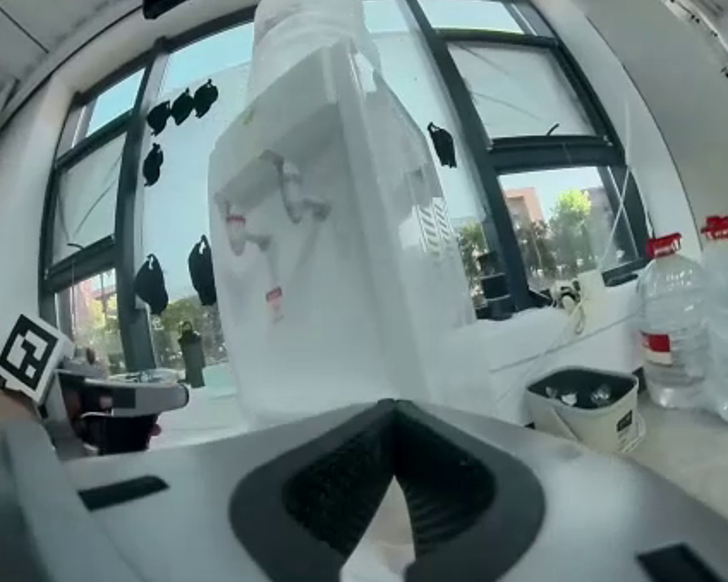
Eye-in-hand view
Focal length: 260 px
<question>At which pixel can you see the dispenser, and how far away, in inches? Not visible? Then just say "none".</question>
<answer>x=315, y=244, 11.5 inches</answer>
<question>Could you work out the distance between the surface at x=514, y=95 and the surface at x=433, y=115?</question>
<answer>That's roughly 19.5 inches.</answer>
